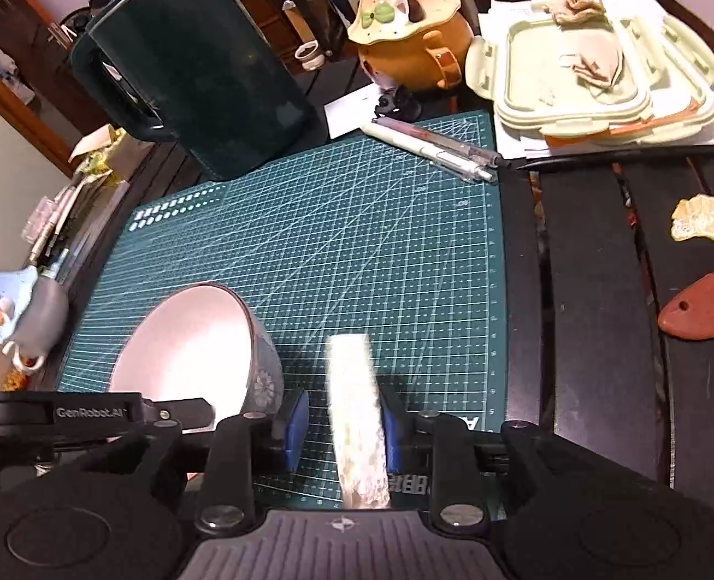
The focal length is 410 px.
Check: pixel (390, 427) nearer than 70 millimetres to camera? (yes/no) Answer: no
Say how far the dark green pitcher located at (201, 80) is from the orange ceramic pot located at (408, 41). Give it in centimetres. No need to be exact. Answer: approximately 20 centimetres
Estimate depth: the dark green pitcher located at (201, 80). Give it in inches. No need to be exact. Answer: approximately 13 inches
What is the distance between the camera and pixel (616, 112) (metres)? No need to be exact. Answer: approximately 0.21 metres
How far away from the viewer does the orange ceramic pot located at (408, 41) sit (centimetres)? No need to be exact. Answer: approximately 30 centimetres
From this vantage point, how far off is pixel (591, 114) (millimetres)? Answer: approximately 220 millimetres
